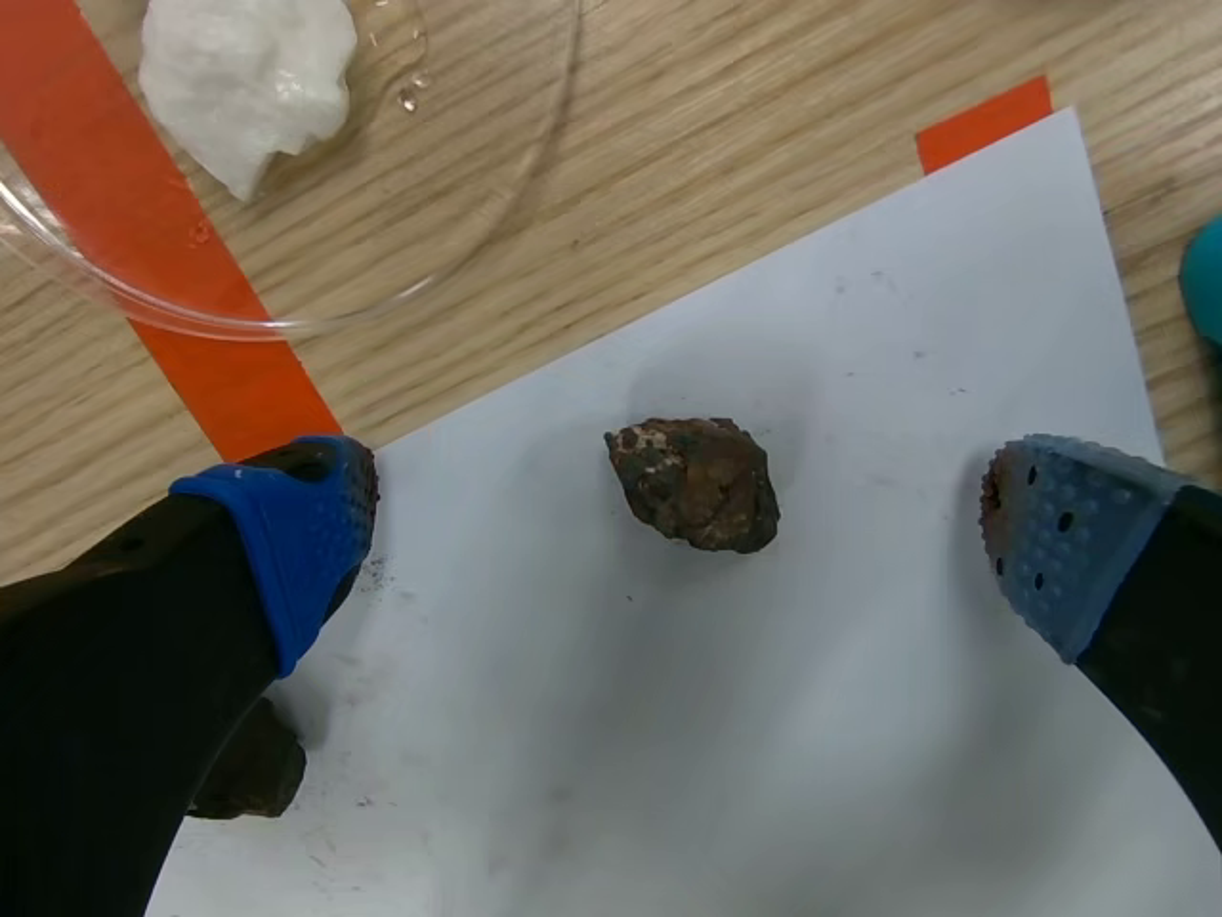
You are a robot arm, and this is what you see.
[request] Before the grasp: does the mineral at (692, 484) fit within a 0.4 inches grip aperture?
[reply] Nope
[request] For my depth test, please say which of the paper at (802, 767) and the mineral at (692, 484) is the farther object.
[reply] The paper
